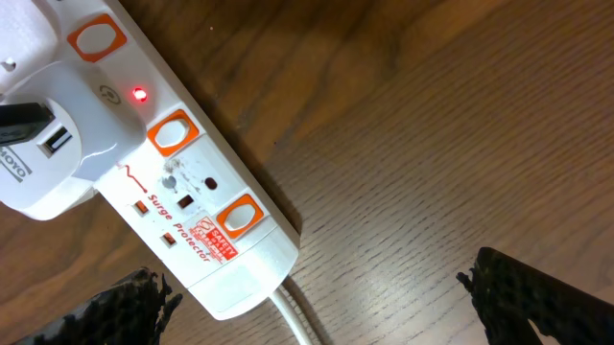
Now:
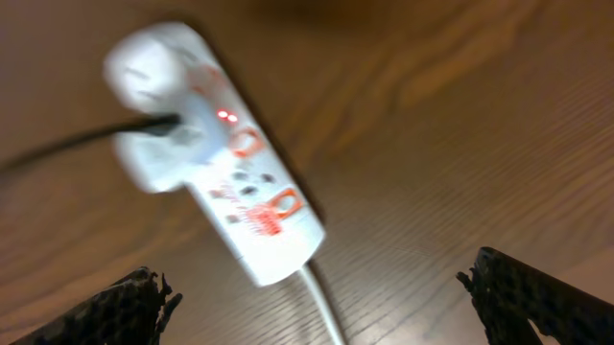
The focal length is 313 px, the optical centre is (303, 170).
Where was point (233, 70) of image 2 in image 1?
[149, 18]
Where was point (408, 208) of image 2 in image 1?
[413, 208]
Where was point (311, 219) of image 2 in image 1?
[279, 234]
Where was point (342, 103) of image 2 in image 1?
[316, 62]
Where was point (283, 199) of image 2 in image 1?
[237, 211]
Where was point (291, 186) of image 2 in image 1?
[246, 191]
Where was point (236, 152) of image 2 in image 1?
[160, 149]
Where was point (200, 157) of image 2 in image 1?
[91, 168]
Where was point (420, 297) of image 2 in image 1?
[428, 315]
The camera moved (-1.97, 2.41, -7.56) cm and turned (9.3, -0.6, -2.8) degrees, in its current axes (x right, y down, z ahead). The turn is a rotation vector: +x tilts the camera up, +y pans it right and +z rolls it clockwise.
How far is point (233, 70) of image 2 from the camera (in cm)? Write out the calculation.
Match in image 1: (149, 18)
Lens distortion: small
Without the rotation = (149, 18) rotated by (-9.3, 0.6, 2.8) degrees = (168, 71)
Shift in x = 168 - 233 = -65 px
Pixels from centre = 168 - 303 = -135 px
Depth = (focal length * move right - pixels from centre * move ahead) / shift = (313 * (-1.97) - (-135) * (-7.56)) / (-65) = (-616.61 - 1020.6) / (-65) = -1637.21 / (-65) = 25.2 cm
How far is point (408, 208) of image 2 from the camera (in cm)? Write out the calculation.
Match in image 1: (413, 208)
Lens distortion: small
Without the rotation = (413, 208) rotated by (-9.3, 0.6, 2.8) degrees = (417, 267)
Shift in y = 267 - 208 = 59 px
Pixels from centre = 267 - 170 = 97 px
Depth = (focal length * move down - pixels from centre * move ahead) / shift = (313 * 2.41 - 97 * (-7.56)) / 59 = (754.33 - (-733.32)) / 59 = 1487.65 / 59 = 25.2 cm
